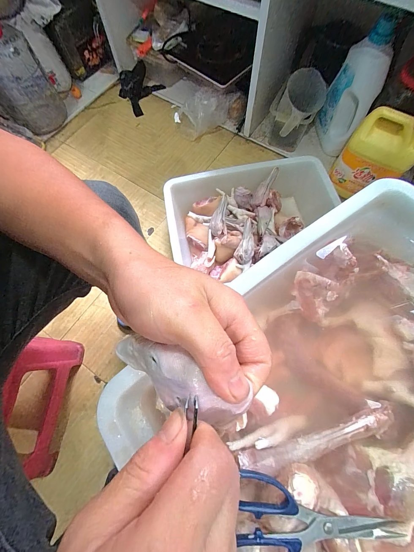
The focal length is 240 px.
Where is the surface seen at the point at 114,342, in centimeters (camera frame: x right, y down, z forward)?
(-28.0, 20.2, 72.7)

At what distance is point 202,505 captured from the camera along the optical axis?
9.5cm

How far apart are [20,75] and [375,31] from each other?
3.392 feet

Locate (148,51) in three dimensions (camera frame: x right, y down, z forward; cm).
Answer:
(-19.3, -73.5, 78.5)

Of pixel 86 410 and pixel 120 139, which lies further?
pixel 120 139

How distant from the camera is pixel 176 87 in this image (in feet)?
2.835

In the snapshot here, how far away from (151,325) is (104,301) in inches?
28.20

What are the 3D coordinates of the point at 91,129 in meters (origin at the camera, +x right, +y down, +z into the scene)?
(-0.460, -0.584, 0.953)

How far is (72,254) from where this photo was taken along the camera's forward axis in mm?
186

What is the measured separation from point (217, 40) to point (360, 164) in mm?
506

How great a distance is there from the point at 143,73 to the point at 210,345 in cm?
110.7

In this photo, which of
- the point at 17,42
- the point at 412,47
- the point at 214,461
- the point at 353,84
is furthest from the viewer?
the point at 17,42

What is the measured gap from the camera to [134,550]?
8.6cm

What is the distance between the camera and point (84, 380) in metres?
0.688

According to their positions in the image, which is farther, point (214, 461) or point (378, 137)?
point (378, 137)

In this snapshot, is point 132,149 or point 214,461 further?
point 132,149

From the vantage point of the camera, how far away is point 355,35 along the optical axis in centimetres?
55.9

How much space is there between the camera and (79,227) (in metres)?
0.181

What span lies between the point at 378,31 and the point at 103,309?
38.16 inches

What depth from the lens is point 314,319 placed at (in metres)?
0.350

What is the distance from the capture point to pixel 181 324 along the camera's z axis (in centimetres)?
12.3

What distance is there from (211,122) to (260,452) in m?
0.971

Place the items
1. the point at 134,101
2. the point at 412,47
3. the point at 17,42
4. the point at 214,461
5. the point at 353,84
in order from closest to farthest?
the point at 214,461, the point at 412,47, the point at 353,84, the point at 17,42, the point at 134,101
